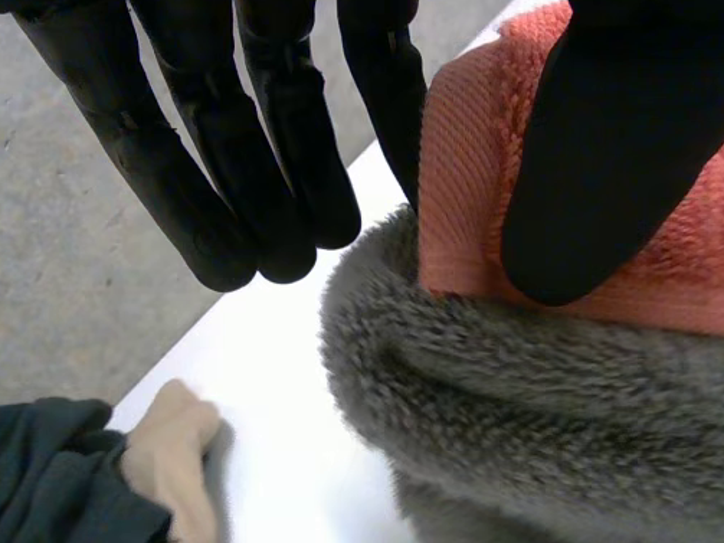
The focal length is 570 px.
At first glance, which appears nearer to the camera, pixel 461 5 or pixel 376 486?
pixel 376 486

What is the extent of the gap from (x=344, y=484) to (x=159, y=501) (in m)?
0.10

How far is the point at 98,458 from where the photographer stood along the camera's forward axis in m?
0.31

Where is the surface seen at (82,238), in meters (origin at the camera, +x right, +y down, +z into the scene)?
(-0.295, -0.035, 0.596)

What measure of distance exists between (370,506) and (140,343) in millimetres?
451

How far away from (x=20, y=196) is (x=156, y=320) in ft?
0.61

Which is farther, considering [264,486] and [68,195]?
[68,195]

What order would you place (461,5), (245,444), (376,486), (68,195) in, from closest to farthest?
1. (376,486)
2. (245,444)
3. (68,195)
4. (461,5)

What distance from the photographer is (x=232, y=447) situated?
0.38 metres

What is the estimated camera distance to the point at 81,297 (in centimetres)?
60.2

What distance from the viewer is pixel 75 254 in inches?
23.40

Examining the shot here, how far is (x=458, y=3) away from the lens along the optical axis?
78.9 centimetres

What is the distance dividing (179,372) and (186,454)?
0.800ft

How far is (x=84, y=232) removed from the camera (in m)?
0.60

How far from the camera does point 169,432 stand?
0.35 metres

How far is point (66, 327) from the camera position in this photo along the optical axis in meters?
0.60

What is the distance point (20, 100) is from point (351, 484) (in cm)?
50.9

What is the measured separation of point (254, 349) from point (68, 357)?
259 mm

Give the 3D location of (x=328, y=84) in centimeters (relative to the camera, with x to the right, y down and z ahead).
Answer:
(-4.1, -23.1, 70.9)

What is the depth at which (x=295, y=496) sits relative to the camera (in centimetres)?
30.1

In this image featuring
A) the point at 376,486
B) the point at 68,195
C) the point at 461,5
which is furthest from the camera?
the point at 461,5

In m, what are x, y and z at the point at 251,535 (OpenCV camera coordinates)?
(-0.060, 0.143, 0.299)

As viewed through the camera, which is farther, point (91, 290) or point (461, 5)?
point (461, 5)
